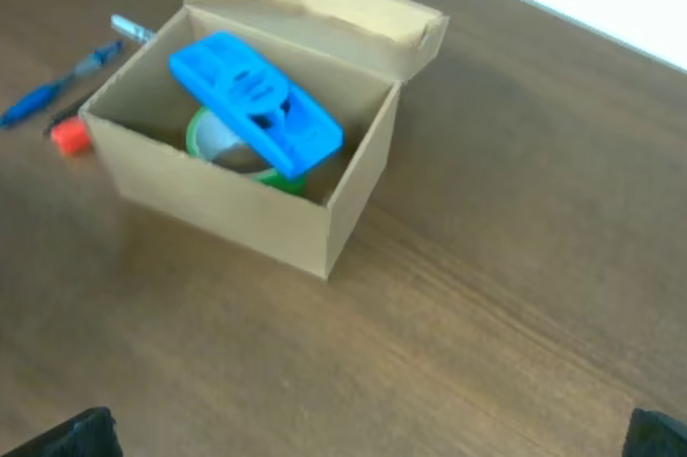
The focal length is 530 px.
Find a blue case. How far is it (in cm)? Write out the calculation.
Pixel: (239, 85)
Opposite edges: (232, 128), (281, 73)
Apparent size = √((281 − 232)² + (128 − 73)²) = 74 px
Physical size ≈ 5.7 cm
Distance from the camera = focal length × physical size / apparent size = 530 × 5.7 / 74 = 40.8 cm
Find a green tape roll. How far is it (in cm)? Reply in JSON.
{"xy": [212, 139], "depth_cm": 41.8}
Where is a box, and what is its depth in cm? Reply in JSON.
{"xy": [351, 38], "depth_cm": 49.6}
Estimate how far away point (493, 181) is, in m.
0.502
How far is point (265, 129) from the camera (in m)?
0.392
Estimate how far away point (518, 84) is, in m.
0.577
